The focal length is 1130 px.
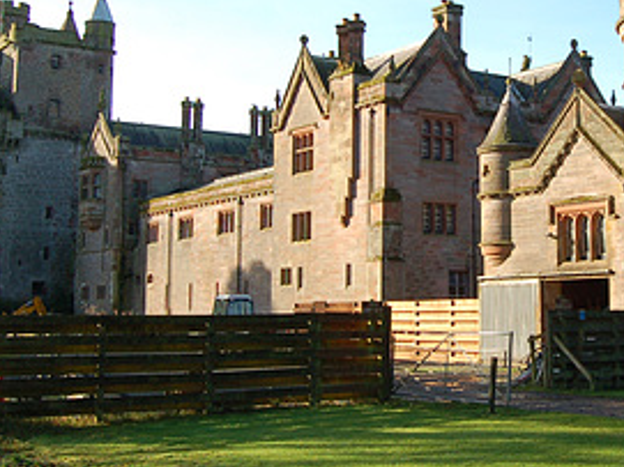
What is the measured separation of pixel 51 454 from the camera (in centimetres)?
1546

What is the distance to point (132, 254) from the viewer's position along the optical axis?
218 feet

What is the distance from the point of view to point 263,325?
19.5 m

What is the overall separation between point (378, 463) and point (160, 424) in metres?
5.85

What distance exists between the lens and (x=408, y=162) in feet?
140

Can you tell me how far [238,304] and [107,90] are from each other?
36.2m

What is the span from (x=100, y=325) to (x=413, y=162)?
25668 millimetres

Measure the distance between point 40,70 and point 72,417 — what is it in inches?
2370

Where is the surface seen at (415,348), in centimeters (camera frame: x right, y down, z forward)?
(336, 371, 3682)

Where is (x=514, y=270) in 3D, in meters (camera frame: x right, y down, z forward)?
(6.18, 1.15, 34.29)

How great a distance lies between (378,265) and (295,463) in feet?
93.7

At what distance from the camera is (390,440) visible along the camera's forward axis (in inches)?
584

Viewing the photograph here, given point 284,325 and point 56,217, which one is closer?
point 284,325

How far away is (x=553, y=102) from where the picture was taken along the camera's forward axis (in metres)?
45.5

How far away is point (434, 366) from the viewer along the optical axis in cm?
3340

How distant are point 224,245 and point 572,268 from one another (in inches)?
1047

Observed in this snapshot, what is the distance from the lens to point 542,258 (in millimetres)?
33611

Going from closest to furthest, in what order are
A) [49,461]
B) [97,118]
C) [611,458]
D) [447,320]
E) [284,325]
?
[611,458], [49,461], [284,325], [447,320], [97,118]

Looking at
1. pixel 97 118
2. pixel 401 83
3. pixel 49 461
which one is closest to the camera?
pixel 49 461

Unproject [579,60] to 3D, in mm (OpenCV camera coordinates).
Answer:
(11417, -7384, 47176)

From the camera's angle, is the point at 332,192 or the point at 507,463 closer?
the point at 507,463

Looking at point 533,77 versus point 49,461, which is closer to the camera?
point 49,461

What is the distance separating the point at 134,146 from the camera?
67.2 m
